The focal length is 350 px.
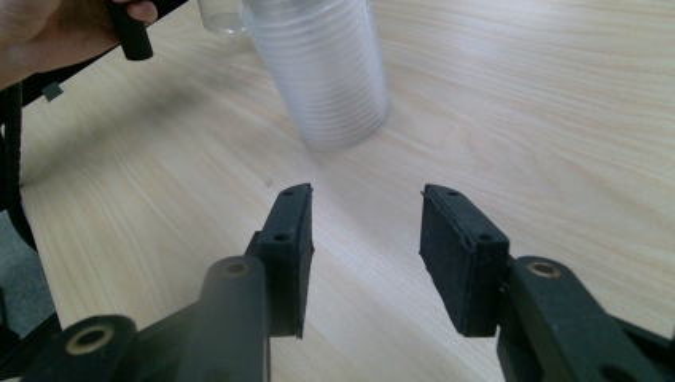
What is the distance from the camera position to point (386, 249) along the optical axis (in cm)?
18.3

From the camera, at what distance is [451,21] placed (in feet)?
0.96

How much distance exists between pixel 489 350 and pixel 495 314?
0.09 metres

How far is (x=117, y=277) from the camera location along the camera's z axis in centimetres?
22.4

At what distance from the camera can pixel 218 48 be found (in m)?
0.39

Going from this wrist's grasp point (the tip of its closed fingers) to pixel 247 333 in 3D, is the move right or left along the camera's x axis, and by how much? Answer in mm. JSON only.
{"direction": "left", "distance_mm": 23}

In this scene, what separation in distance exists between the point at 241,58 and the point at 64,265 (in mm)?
240

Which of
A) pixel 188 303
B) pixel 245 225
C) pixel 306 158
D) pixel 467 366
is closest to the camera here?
pixel 467 366

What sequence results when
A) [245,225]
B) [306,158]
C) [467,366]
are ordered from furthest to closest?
[306,158] > [245,225] > [467,366]

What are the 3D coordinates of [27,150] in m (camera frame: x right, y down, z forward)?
(-0.331, -0.043, 0.368)

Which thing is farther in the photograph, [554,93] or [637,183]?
[554,93]

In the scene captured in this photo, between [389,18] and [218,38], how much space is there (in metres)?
0.20

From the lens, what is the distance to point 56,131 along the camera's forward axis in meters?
0.38

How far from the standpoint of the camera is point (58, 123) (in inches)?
15.31

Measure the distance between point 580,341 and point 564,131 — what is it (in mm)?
183

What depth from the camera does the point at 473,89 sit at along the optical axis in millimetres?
236

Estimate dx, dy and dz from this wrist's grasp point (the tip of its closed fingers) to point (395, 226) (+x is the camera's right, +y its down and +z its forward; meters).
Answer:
(0.023, 0.013, 0.077)

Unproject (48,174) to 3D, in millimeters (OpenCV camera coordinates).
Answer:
(-274, -16, 327)

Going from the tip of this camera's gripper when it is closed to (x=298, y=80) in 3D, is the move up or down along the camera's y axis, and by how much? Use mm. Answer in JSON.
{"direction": "up", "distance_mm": 71}

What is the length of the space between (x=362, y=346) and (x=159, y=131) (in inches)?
10.51

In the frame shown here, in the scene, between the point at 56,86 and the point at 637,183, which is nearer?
the point at 637,183

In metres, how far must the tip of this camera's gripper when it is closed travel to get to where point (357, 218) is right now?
0.09

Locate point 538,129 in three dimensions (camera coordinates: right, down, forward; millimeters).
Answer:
(118, -36, 201)

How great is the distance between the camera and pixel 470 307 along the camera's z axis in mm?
72

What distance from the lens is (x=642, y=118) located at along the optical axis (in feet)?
0.61

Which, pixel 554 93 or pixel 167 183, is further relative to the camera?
pixel 167 183

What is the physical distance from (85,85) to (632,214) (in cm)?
54.7
